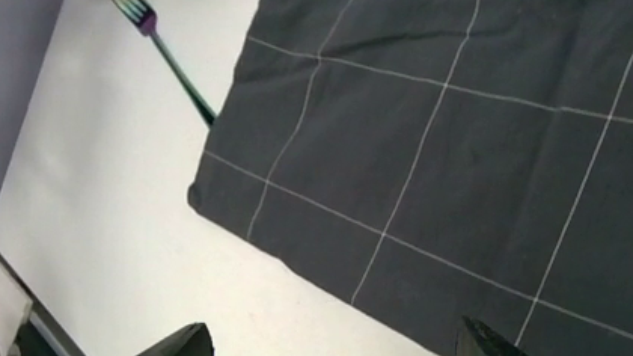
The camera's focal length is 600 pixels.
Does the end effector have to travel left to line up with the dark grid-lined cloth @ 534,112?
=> no
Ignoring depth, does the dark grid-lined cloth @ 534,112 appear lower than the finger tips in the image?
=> no
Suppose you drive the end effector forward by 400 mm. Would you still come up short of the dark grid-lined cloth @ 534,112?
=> no
